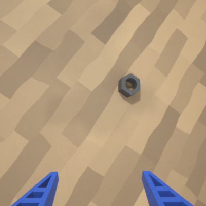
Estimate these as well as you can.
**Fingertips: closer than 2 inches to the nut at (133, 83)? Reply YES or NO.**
NO

